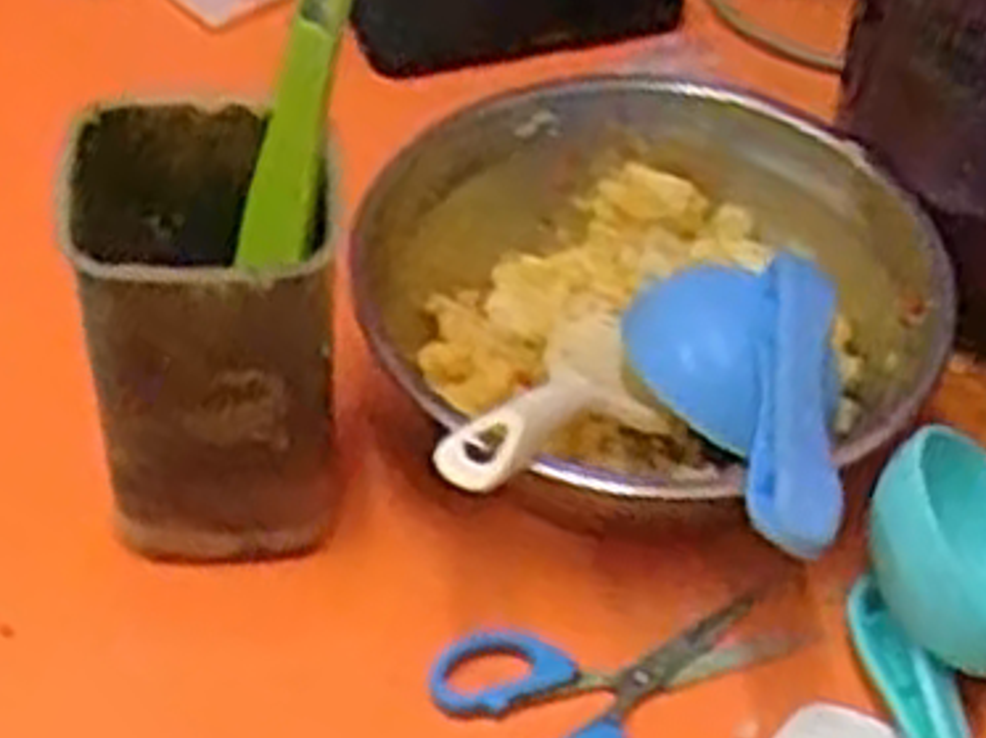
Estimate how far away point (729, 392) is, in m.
0.64
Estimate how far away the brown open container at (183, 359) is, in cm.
65.5
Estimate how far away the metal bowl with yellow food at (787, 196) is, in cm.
74.7
